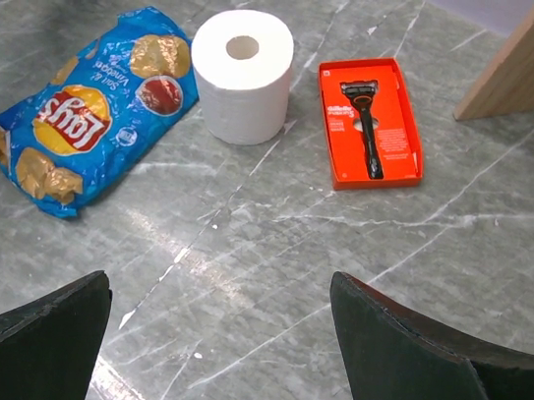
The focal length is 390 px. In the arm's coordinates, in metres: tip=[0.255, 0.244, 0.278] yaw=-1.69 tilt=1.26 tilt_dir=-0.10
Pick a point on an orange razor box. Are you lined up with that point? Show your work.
Orange razor box: at (370, 120)
Going straight down, the gripper lands at: (250, 348)
Gap right in the picture ≈ 0.149 m
Gap up in the picture ≈ 0.261 m
Picture right, in the arm's axes = (cos(yaw), sin(yaw)) = (cos(-1.69), sin(-1.69)) = (-0.119, -0.993)
Picture up, in the arm's axes = (-sin(yaw), cos(yaw)) = (0.993, -0.119)
Move = gap right * picture right + gap up * picture up = 0.149 * (-0.119, -0.993) + 0.261 * (0.993, -0.119) = (0.241, -0.179) m
Target = tip + move = (0.255, 0.244) + (0.241, -0.179) = (0.496, 0.065) m
Length of the move = sqrt(0.241^2 + (-0.179)^2) = 0.300 m
Lined up (within 0.02 m)? 0.300 >= 0.02, so no
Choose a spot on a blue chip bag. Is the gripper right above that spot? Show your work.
Blue chip bag: at (88, 108)
Going straight down, the gripper lands at: (250, 348)
Gap right in the picture ≈ -0.191 m
Gap up in the picture ≈ 0.276 m
Picture right, in the arm's axes = (cos(yaw), sin(yaw)) = (cos(-1.69), sin(-1.69)) = (-0.119, -0.993)
Picture up, in the arm's axes = (-sin(yaw), cos(yaw)) = (0.993, -0.119)
Move = gap right * picture right + gap up * picture up = -0.191 * (-0.119, -0.993) + 0.276 * (0.993, -0.119) = (0.297, 0.157) m
Target = tip + move = (0.255, 0.244) + (0.297, 0.157) = (0.552, 0.401) m
Length of the move = sqrt(0.297^2 + 0.157^2) = 0.336 m
Lined up (within 0.02 m)? 0.336 >= 0.02, so no
